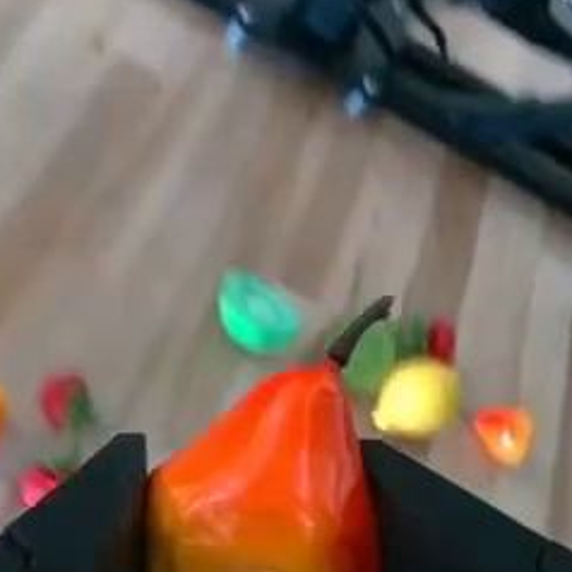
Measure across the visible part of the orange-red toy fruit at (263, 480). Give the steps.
Physical span ≈ 2.6 cm
Opposite edges: (153, 477), (369, 484)
Apparent span = √((369 - 153)² + (484 - 477)²) = 216 px
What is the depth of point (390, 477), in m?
0.091
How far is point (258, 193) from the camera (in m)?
0.532
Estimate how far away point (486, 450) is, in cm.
49.6
